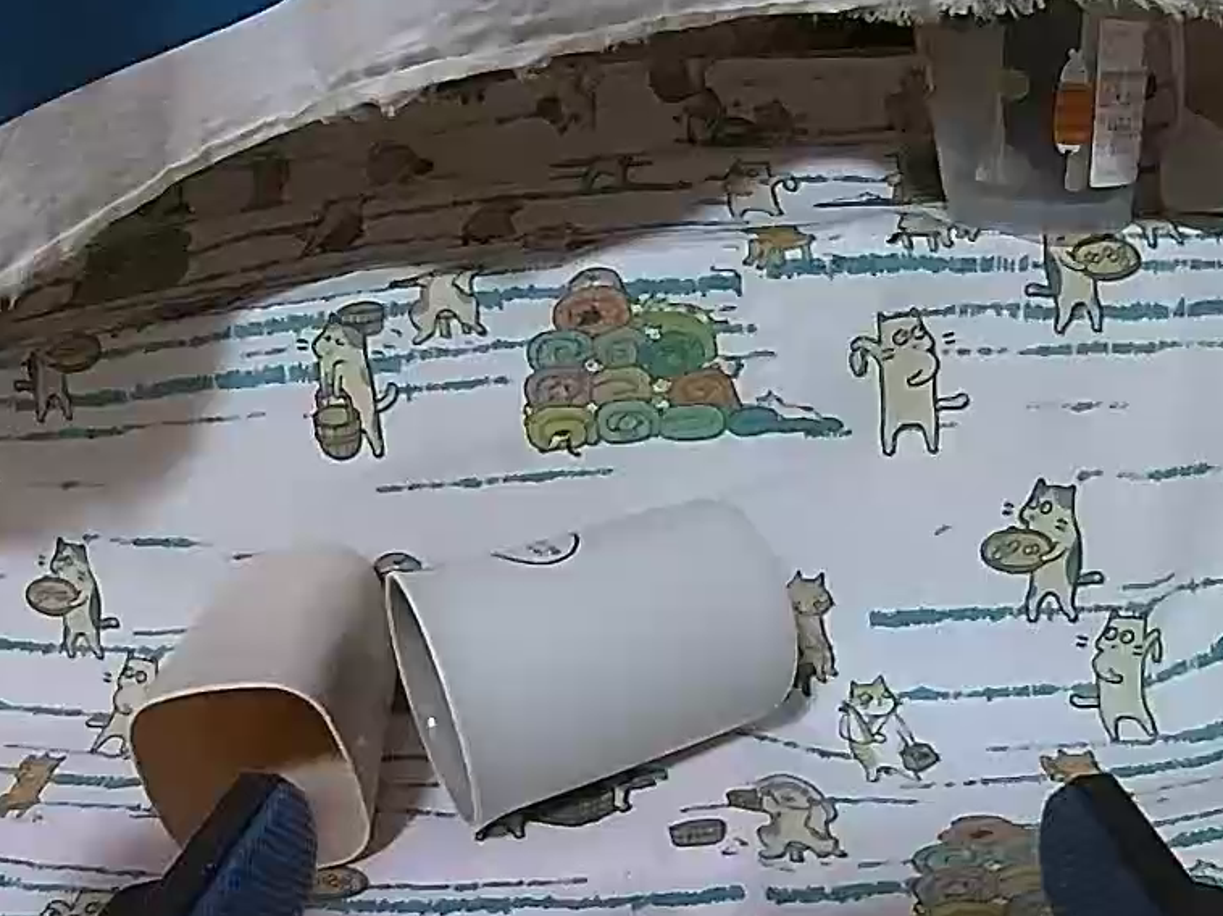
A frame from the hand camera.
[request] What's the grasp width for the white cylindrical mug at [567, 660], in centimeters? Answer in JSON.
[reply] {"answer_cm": 7.2}
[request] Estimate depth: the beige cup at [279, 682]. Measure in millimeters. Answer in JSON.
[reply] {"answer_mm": 256}
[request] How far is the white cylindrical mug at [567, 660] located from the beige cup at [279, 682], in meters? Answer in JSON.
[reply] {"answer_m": 0.081}
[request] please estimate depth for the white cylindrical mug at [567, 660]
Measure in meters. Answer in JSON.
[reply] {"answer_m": 0.272}
